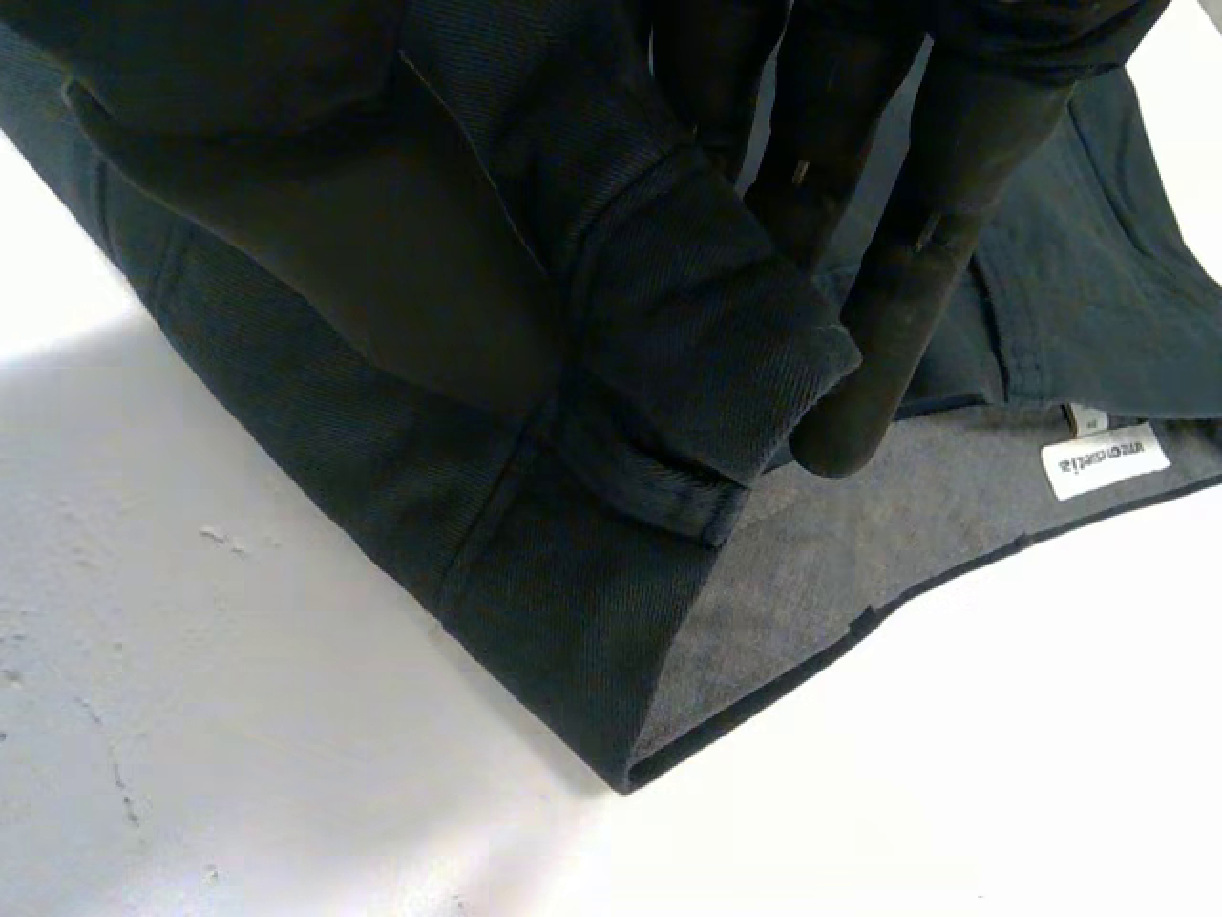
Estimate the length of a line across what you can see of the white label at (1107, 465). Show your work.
Physical span ~ 1.8 cm
Endpoints: (1097, 433), (1113, 484)
Span in pixels = sqrt((1113 - 1097)**2 + (484 - 433)**2) = 53 px
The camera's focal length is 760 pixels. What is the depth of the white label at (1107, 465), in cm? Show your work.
Depth = focal length * physical span / span in pixels = 760 * 1.8 / 53 = 25.8 cm
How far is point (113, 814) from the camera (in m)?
0.102
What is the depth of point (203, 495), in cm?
11.9
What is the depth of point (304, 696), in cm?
11.7
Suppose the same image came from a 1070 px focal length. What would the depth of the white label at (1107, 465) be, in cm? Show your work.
Depth = focal length * physical span / span in pixels = 1070 * 1.8 / 53 = 36.3 cm
